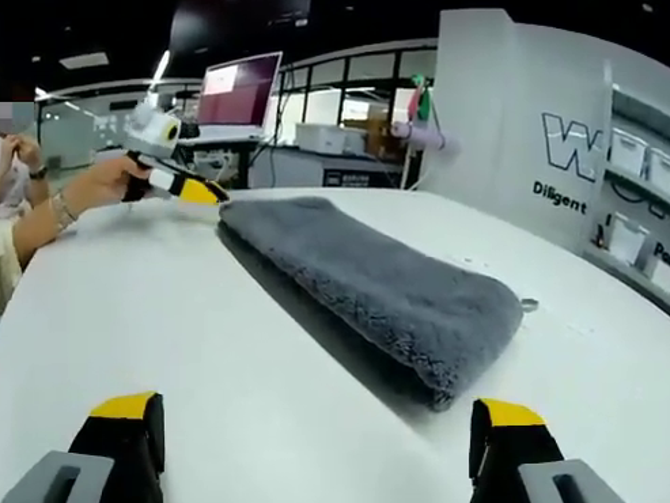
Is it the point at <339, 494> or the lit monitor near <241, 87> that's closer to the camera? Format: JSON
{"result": "point at <339, 494>"}
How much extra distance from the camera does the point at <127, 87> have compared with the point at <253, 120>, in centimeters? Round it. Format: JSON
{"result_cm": 374}
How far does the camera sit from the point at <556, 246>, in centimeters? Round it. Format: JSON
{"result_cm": 73}
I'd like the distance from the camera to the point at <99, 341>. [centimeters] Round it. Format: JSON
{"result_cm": 15}
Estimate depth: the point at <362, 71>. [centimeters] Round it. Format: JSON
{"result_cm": 384}
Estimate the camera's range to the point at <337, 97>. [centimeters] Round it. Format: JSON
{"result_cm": 433}
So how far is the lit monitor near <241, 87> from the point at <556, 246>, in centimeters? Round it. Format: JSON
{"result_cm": 109}
